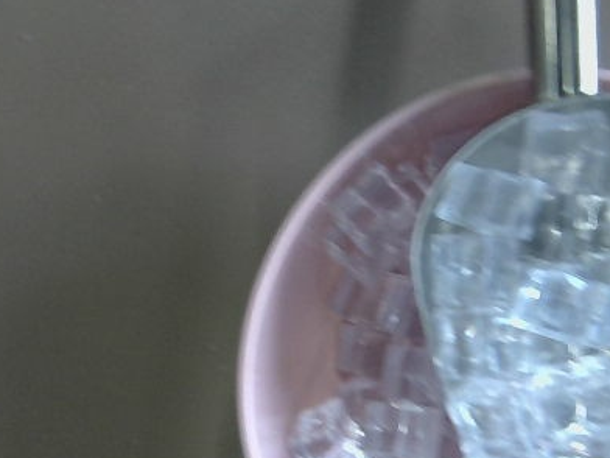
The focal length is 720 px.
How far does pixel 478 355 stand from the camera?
0.24m

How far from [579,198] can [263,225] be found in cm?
13.6

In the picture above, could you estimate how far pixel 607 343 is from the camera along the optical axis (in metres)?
0.24

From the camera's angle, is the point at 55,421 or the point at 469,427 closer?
the point at 469,427

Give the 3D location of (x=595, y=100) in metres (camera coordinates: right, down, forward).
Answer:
(0.088, -0.039, 0.224)

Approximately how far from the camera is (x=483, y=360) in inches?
9.37

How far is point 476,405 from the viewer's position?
0.24 metres

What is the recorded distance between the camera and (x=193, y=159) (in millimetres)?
323

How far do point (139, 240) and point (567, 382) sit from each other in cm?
18.5

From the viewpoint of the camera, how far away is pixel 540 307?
237 mm

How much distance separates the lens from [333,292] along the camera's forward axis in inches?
11.75

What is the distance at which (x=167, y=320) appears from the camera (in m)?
0.32

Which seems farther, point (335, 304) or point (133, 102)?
point (133, 102)

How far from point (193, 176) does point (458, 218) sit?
13.3cm

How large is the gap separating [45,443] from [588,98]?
0.25m

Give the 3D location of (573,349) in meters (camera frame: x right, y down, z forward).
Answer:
(0.088, 0.040, 0.237)

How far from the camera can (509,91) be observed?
0.24 m

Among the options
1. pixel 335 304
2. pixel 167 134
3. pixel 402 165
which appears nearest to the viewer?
pixel 402 165

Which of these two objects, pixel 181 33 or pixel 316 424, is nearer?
pixel 316 424

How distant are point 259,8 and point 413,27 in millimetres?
70

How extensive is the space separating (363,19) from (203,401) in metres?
0.19

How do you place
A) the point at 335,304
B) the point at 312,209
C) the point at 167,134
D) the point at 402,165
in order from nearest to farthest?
the point at 312,209
the point at 402,165
the point at 335,304
the point at 167,134

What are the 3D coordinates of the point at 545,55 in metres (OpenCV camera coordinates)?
(0.072, -0.052, 0.223)
